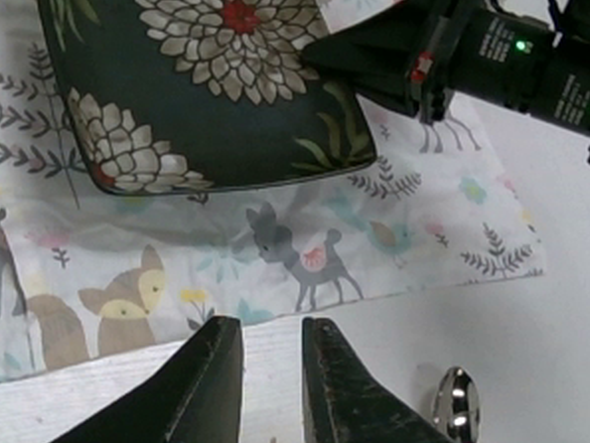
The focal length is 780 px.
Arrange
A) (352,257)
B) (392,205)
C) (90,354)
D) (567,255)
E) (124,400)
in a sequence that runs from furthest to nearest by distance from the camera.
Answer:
(567,255) → (392,205) → (352,257) → (90,354) → (124,400)

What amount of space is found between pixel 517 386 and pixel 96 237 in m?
0.321

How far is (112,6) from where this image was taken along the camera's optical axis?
49.0 cm

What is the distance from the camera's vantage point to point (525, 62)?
1.571ft

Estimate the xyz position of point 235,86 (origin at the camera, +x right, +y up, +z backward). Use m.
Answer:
(-0.038, 0.086, -0.503)

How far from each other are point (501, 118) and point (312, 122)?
0.885 feet

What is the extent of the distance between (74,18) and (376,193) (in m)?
0.248

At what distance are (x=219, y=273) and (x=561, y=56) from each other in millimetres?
245

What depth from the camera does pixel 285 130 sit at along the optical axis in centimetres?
50.1

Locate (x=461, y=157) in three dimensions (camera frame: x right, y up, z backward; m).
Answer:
(0.140, 0.053, -0.656)

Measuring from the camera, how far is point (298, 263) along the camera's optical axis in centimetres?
52.3

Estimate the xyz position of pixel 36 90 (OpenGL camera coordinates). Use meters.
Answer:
(-0.161, 0.082, -0.488)

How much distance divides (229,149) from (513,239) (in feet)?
0.912

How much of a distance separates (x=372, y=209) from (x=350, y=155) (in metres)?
0.079

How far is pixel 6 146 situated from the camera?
0.463 meters

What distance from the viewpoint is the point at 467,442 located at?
19.63 inches

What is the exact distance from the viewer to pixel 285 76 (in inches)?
20.58

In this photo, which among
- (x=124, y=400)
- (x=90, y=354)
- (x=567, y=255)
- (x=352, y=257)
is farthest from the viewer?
(x=567, y=255)

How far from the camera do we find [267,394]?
46.7 cm

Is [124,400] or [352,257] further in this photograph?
[352,257]

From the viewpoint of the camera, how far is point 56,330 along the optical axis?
423 mm

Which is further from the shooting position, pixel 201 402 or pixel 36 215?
pixel 36 215

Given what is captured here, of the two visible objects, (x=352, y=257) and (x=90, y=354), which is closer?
(x=90, y=354)
